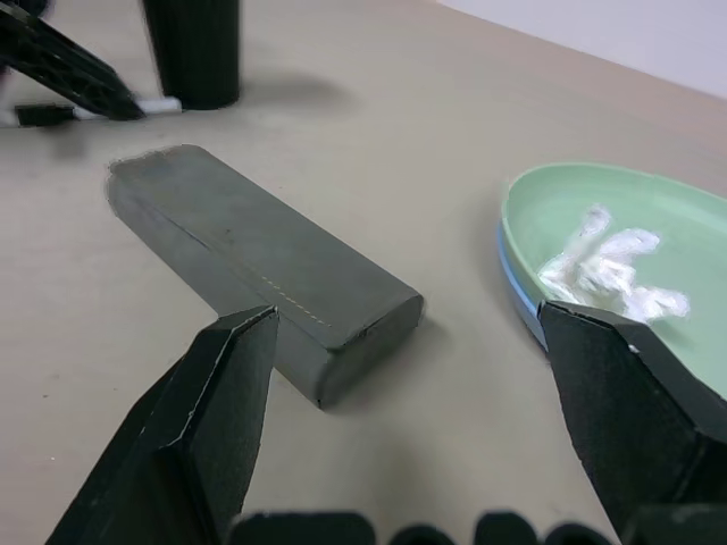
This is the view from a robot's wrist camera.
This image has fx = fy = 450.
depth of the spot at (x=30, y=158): 0.247 m
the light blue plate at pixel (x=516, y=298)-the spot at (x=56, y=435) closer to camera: the spot at (x=56, y=435)
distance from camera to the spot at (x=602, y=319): 0.080 m
